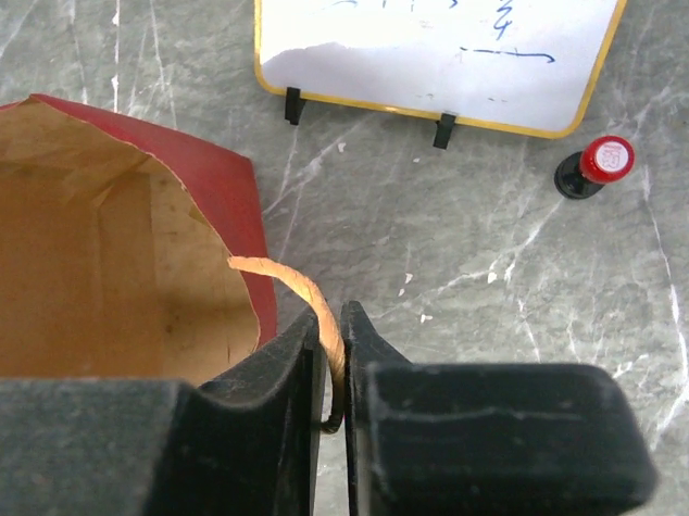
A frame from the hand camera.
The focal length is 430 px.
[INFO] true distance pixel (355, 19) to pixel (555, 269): 286 mm
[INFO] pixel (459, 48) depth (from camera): 356 mm
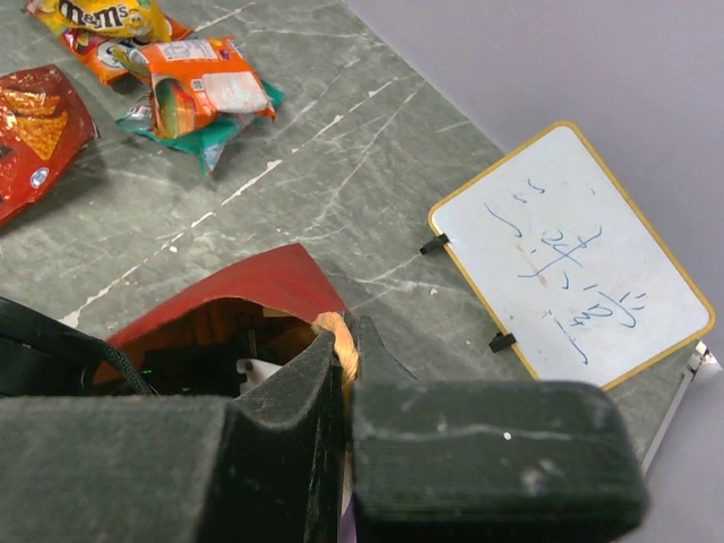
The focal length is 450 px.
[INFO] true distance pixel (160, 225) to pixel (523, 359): 458 mm
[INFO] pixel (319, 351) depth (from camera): 108 mm
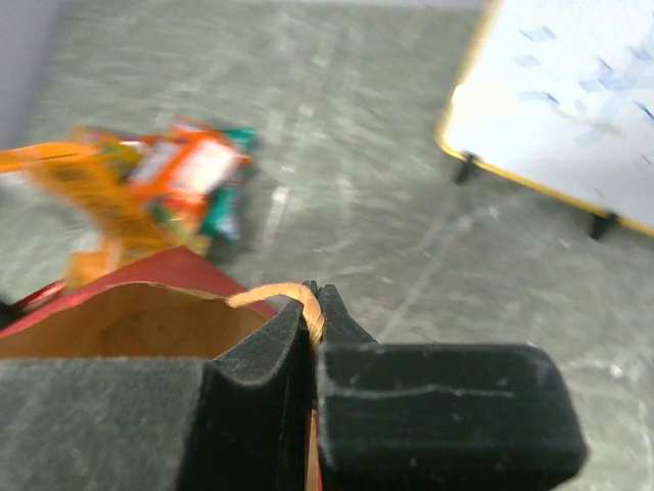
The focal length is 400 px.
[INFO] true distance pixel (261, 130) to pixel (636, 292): 475 mm
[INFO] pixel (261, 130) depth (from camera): 550 mm
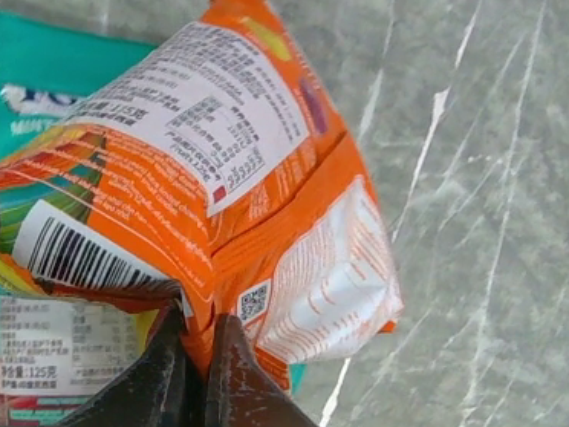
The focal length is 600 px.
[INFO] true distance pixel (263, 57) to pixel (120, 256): 78 mm
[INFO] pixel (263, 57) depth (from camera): 164 mm
